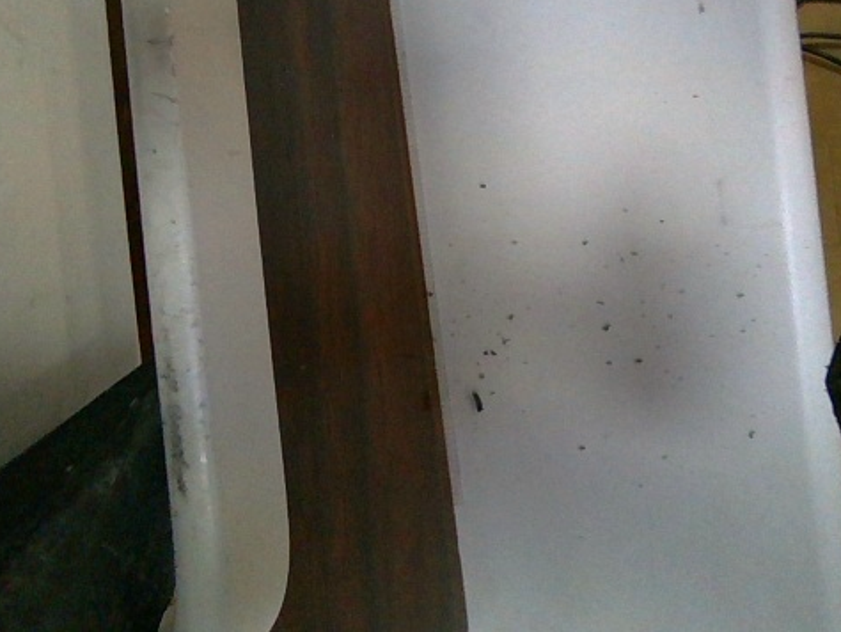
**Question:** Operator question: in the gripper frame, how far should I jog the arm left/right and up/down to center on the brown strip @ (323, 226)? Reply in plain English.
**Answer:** It's 4.8 cm left and 3.1 cm down.

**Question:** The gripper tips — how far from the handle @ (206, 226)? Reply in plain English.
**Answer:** About 4.8 cm straight-line.

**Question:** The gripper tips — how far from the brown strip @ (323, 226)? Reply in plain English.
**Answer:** About 10.2 cm straight-line.

